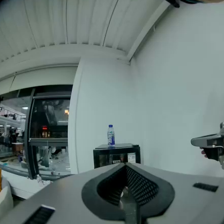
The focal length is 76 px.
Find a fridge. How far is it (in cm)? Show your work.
Position in the image: (115, 154)
Endpoints: (93, 157), (140, 151)
Size in pixels = √((140 - 93)² + (157 - 151)²) = 47 px
True size ≈ 37.7 cm
Depth = focal length × true size / size in pixels = 76 × 37.7 / 47 = 61.0 cm
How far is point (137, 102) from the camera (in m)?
1.23
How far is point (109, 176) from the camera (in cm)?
7.0
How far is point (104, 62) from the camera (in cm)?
123.5
